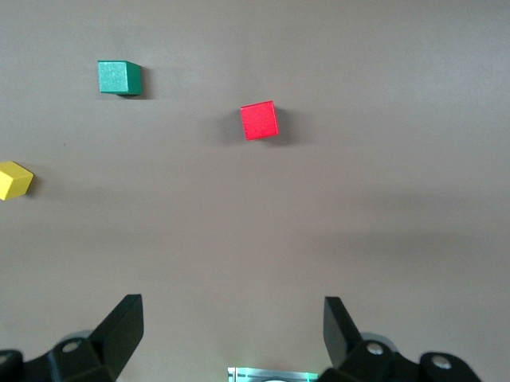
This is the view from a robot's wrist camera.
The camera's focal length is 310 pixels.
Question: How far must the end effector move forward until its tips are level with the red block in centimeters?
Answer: 31.2 cm.

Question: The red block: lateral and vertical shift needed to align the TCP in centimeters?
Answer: 1.7 cm to the right, then 13.8 cm up.

